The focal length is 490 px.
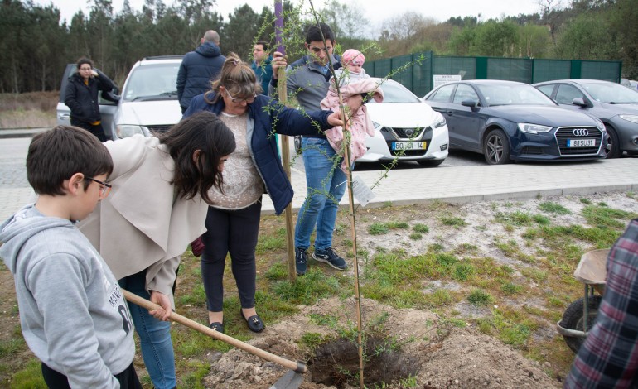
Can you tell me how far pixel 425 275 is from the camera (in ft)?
14.1

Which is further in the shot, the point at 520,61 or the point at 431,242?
the point at 520,61

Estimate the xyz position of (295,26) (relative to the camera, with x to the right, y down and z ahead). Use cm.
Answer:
(-13, -95, 280)

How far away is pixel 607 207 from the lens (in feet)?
20.1

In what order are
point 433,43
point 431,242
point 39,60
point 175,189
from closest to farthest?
point 175,189, point 431,242, point 39,60, point 433,43

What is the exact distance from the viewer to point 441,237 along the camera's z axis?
5.12 metres

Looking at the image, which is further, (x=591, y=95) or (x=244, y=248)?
(x=591, y=95)

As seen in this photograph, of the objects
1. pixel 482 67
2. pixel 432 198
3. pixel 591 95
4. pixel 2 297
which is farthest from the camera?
pixel 482 67

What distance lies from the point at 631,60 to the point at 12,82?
37523 millimetres

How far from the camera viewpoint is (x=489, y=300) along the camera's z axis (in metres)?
3.84

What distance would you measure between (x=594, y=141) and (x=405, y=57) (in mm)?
12326

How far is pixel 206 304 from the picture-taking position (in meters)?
3.69

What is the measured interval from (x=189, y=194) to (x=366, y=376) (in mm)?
1677

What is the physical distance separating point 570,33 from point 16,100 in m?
33.1

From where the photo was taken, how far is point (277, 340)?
128 inches

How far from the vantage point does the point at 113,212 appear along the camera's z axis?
2172 mm

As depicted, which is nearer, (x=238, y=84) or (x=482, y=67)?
(x=238, y=84)

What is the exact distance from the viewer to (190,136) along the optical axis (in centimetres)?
232

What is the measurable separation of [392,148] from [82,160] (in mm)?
6813

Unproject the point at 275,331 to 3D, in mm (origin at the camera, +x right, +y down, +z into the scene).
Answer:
(-301, 947, 3412)

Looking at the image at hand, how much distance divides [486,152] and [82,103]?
7194 mm

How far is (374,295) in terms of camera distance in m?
3.90

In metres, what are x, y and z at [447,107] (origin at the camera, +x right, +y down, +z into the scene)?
(2.64, -1.81, 10.20)
